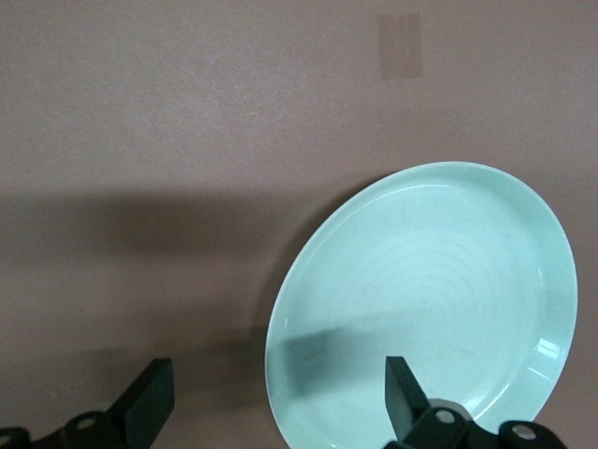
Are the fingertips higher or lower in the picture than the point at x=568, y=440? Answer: higher
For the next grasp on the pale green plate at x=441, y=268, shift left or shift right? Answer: right
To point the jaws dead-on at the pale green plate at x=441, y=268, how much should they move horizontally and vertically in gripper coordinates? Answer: right by 8.8 cm; up by 3.7 cm
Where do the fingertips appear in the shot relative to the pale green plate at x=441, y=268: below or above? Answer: below
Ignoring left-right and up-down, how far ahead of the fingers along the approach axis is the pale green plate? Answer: 3.9 cm
